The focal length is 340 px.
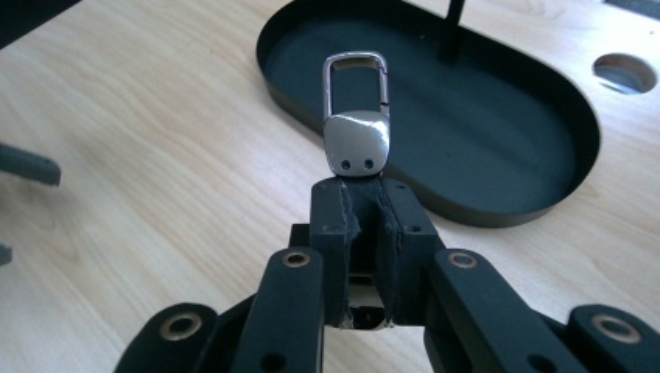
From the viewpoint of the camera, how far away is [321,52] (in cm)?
33.7

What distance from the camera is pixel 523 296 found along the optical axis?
0.221 m

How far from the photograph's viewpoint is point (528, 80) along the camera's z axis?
11.18 inches

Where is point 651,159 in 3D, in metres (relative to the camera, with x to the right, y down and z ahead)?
(0.246, -0.021, 0.257)

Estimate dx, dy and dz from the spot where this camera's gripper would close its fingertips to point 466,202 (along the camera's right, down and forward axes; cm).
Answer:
(9.3, 0.6, 13.9)

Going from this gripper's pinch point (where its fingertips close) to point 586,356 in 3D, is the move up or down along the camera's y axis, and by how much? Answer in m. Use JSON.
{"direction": "down", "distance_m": 0.021}

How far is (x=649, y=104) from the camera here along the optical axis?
0.918 feet

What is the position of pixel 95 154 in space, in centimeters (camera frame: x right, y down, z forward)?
(-21.1, -2.8, 30.4)

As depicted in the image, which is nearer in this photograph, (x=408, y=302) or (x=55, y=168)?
(x=408, y=302)

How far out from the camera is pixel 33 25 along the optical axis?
15.85 inches

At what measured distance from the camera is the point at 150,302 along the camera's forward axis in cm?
23.9

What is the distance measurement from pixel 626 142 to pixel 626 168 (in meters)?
0.026

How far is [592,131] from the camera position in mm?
244

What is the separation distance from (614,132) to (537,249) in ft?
0.416

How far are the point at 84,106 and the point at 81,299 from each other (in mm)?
194

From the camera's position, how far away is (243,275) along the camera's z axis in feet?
0.793

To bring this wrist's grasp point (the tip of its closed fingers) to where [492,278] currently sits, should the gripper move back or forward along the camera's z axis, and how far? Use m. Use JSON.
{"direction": "back", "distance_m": 0.048}

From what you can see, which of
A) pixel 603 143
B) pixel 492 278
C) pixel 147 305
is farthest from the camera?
pixel 603 143

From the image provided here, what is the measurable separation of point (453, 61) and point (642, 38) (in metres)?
0.176

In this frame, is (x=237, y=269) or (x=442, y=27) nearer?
(x=237, y=269)

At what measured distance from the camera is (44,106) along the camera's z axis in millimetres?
337

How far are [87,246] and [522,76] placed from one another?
1.250ft

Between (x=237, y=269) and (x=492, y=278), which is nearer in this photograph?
(x=492, y=278)

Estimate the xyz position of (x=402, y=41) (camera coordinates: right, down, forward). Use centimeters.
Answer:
(7.3, -14.4, 33.5)

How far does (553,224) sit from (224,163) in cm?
25.7

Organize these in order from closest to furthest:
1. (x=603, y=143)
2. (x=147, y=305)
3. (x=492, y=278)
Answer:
(x=492, y=278) < (x=147, y=305) < (x=603, y=143)

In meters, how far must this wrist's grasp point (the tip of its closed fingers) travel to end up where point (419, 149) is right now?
0.180
